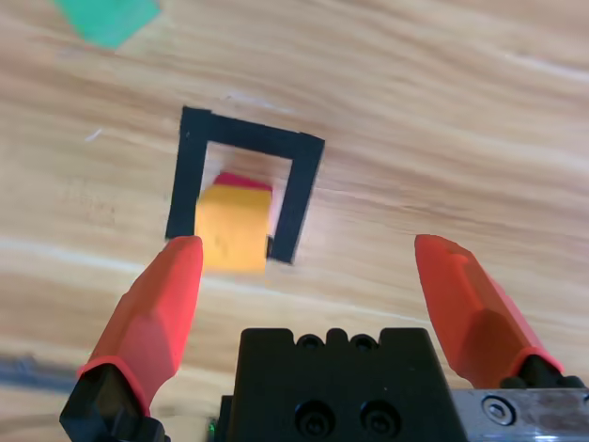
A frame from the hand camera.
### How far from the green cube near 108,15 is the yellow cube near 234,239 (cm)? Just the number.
13.9

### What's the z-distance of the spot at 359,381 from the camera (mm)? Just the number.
70

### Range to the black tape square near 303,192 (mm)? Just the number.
280

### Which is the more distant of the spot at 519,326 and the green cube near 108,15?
green cube near 108,15

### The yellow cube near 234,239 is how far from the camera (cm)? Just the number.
20.5

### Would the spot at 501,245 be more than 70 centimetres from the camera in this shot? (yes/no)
No

